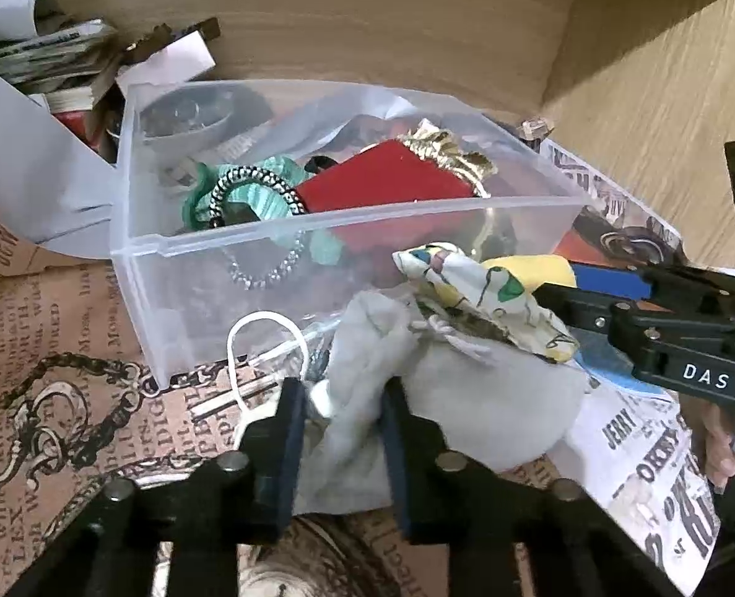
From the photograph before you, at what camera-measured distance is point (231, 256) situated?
0.364 ft

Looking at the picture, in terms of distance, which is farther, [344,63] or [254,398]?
[344,63]

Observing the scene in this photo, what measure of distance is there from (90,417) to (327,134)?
0.276 metres

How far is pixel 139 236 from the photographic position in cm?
9.6

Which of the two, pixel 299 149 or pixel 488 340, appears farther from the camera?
pixel 299 149

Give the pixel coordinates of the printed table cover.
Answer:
(2, 327)

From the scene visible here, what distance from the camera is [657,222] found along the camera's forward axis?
0.332m

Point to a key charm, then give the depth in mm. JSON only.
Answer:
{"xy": [33, 425], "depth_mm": 107}

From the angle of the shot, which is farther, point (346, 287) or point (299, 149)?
point (299, 149)

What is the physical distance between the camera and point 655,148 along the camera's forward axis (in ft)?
1.017

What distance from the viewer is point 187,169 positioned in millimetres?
242

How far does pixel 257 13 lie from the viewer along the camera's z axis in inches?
10.25

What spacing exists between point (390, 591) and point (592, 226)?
0.377 m

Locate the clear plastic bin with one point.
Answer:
[343,240]

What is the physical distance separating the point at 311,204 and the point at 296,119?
122mm

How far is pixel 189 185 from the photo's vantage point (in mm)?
237

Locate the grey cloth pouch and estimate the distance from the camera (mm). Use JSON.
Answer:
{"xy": [468, 394], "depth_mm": 120}

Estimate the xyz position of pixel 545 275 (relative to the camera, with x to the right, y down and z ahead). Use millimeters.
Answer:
(94, -12, 185)

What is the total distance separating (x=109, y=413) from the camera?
0.126 metres

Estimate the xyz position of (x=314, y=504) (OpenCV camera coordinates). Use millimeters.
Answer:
(-16, 66, 107)

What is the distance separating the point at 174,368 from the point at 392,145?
0.542ft
